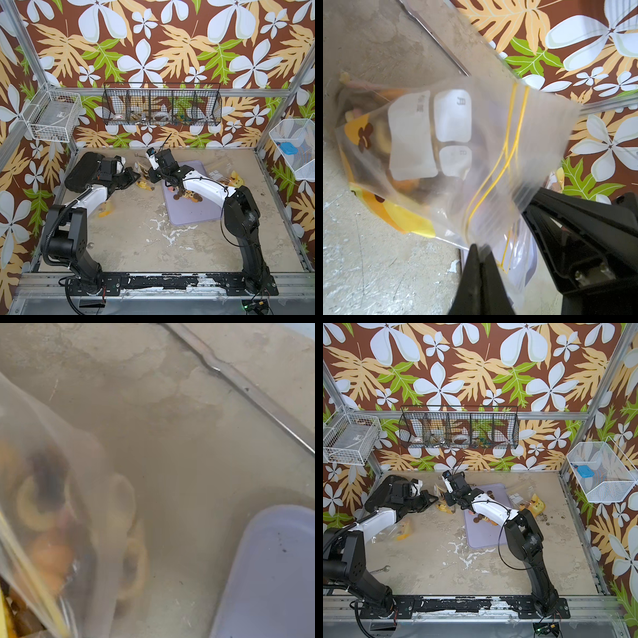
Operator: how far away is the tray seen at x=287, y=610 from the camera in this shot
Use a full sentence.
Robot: Measured from the camera, the tray seen at x=287, y=610 is 25.0 cm away.
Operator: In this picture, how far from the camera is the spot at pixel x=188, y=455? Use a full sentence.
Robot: The spot at pixel x=188, y=455 sits 27.9 cm from the camera.
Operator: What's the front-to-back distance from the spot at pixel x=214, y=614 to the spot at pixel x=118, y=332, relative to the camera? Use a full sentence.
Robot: Compared with the spot at pixel x=214, y=614, the spot at pixel x=118, y=332 is farther from the lens by 6.4 cm.
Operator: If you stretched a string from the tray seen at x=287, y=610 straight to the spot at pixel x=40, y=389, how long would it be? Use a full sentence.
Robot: Between the tray seen at x=287, y=610 and the spot at pixel x=40, y=389, the distance is 21.8 cm.
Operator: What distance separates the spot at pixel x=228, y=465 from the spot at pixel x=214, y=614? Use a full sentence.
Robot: The direct distance between the spot at pixel x=228, y=465 and the spot at pixel x=214, y=614 works out to 9.4 cm.
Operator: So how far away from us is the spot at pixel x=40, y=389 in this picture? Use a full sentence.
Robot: From the lens, the spot at pixel x=40, y=389 is about 27.9 cm away.
